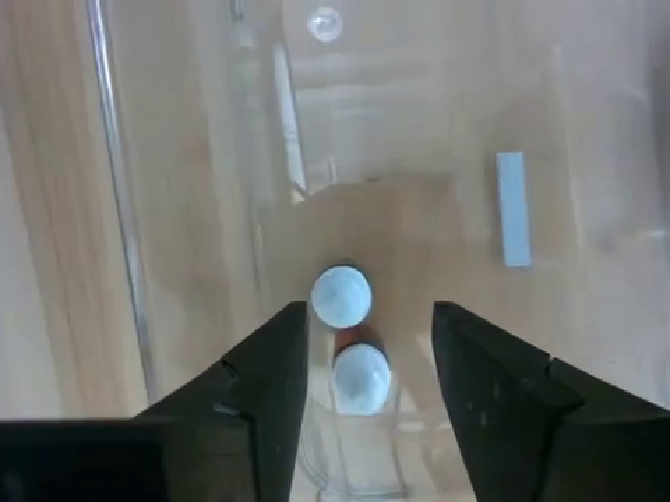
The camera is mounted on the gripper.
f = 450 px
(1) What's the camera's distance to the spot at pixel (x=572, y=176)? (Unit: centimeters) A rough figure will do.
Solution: 16cm
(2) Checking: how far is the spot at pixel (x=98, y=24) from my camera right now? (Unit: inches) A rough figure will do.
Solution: 6in
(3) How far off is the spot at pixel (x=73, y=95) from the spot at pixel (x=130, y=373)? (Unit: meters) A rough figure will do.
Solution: 0.11m
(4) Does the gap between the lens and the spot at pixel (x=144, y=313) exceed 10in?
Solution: nope
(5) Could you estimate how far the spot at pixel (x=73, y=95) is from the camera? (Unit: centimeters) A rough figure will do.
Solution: 17cm
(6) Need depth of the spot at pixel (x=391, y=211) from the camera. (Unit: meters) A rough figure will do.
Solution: 0.17m
